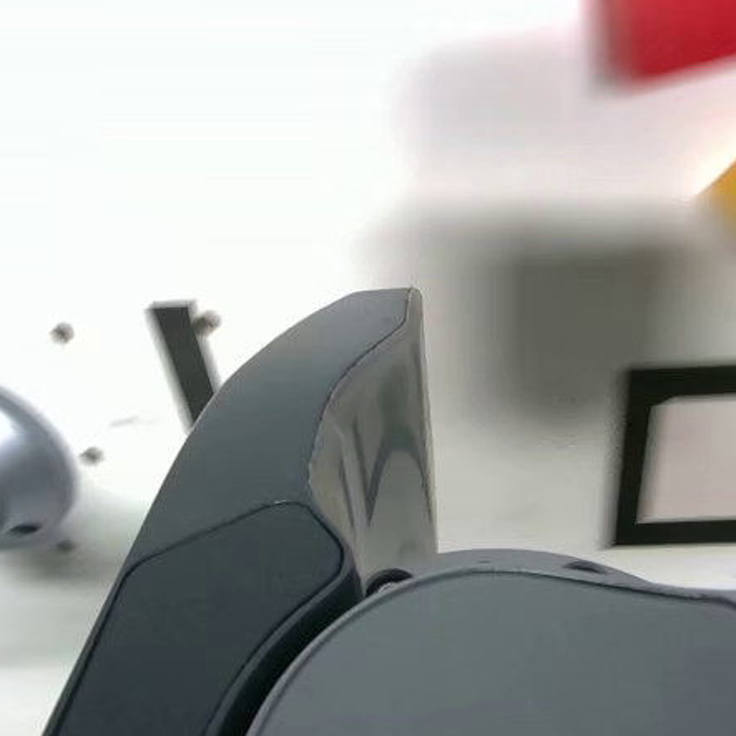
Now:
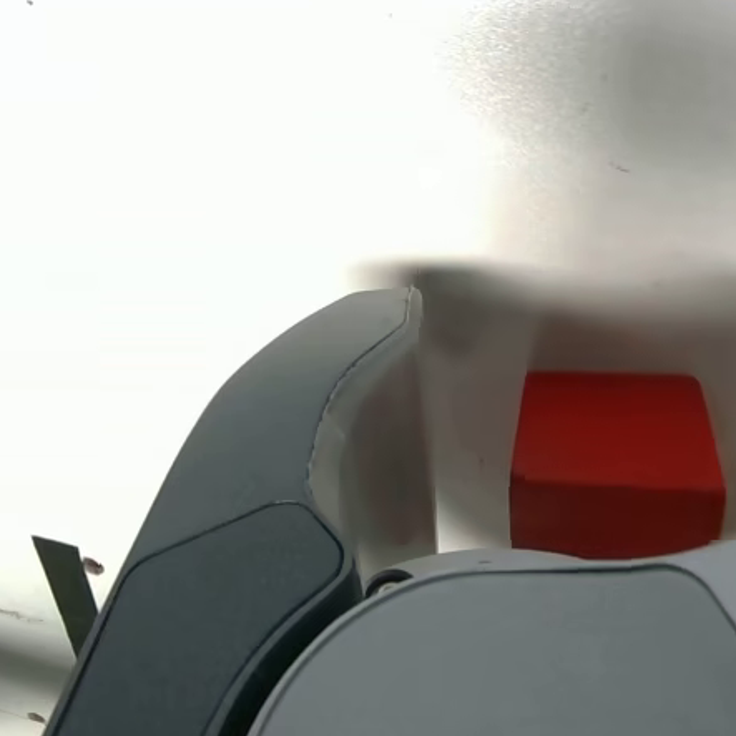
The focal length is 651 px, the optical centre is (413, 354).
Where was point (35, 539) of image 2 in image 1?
[153, 310]
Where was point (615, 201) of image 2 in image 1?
out of view
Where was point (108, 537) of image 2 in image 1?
[224, 279]
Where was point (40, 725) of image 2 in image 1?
hidden
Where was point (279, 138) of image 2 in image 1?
out of view
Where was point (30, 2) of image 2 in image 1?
out of view
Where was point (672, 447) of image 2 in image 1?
out of view
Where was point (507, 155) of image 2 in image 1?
out of view
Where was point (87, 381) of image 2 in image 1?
[195, 85]
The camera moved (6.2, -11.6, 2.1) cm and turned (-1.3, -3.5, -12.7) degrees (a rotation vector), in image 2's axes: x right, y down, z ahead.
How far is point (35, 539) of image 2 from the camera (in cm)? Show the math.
In image 1: (153, 310)
Lens distortion: small
With the camera's turn undone = (153, 310) rotated by (1.3, 3.5, 12.7) degrees = (214, 246)
Disparity in y = 246 - 539 = -293 px
Pixels from centre = 246 - 354 = -108 px
Depth = (focal length · move down - pixels from centre · move ahead) / disparity = (651 · (-11.6) - (-108) · 2.1) / (-293) = (-7551.6 - (-226.8)) / (-293) = -7324.8 / (-293) = 25.0 cm
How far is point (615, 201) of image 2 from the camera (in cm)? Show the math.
In image 1: out of view, so can't triangulate
Depth by eye ≈ 13.6 cm
